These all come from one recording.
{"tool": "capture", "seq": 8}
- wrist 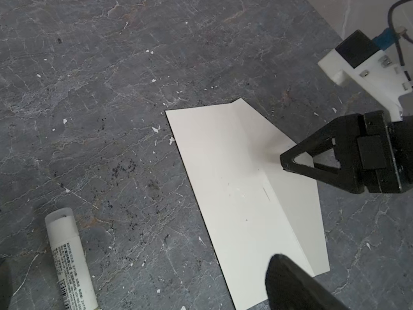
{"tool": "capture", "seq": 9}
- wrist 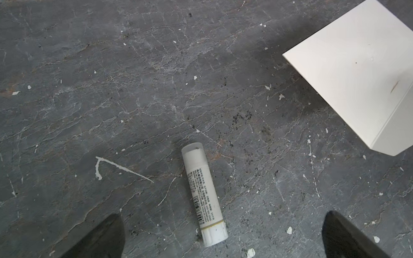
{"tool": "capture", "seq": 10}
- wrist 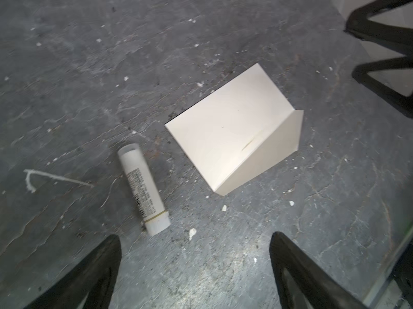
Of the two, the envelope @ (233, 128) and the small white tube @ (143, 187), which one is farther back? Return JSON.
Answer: {"answer": "envelope"}
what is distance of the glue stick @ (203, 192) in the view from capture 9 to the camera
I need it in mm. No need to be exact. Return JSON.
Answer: {"answer_mm": 229}
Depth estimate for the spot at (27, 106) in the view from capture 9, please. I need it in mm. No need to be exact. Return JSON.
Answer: {"answer_mm": 268}
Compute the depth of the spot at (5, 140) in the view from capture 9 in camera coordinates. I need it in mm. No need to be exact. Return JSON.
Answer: {"answer_mm": 251}
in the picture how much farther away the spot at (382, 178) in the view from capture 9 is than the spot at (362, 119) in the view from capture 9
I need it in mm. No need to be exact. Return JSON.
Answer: {"answer_mm": 94}
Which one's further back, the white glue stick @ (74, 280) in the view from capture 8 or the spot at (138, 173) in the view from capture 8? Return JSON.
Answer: {"answer": "spot at (138, 173) in the view from capture 8"}
